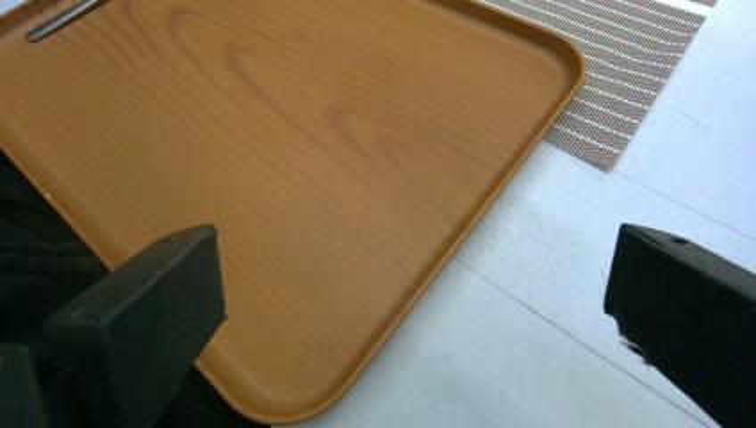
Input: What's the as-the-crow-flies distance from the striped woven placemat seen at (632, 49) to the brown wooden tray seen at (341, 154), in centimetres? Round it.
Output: 20 cm
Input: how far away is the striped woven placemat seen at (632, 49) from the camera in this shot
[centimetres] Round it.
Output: 24 cm
